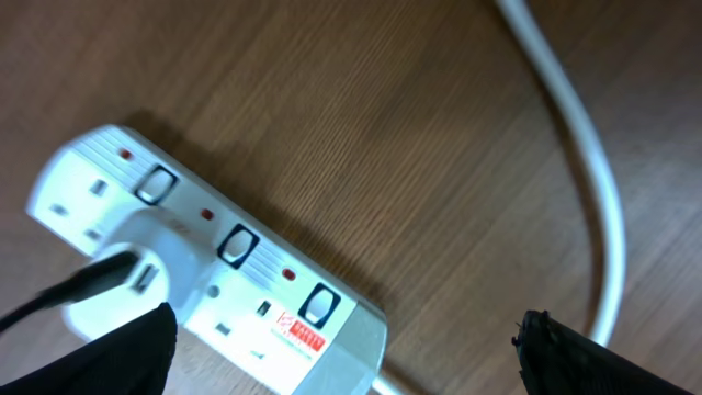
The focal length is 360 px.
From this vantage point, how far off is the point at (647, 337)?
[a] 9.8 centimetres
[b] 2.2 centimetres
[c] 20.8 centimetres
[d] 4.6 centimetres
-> c
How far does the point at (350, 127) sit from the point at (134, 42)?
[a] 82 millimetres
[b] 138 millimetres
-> b
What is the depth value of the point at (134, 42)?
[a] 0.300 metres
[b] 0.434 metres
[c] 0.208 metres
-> c
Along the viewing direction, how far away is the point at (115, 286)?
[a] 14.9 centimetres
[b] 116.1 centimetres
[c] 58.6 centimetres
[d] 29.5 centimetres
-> a
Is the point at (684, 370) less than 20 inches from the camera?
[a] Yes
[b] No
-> a
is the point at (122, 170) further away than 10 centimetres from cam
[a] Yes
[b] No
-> a
